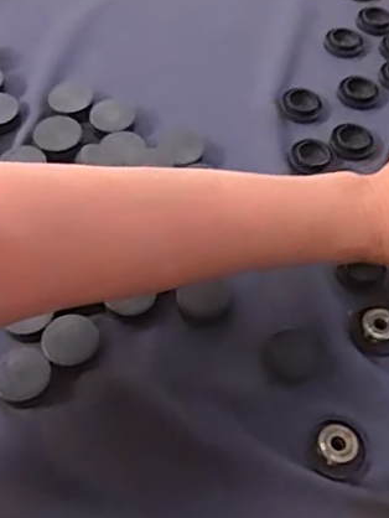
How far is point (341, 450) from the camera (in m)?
0.373
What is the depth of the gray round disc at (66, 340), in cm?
41.4
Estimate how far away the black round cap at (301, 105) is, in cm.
54.0
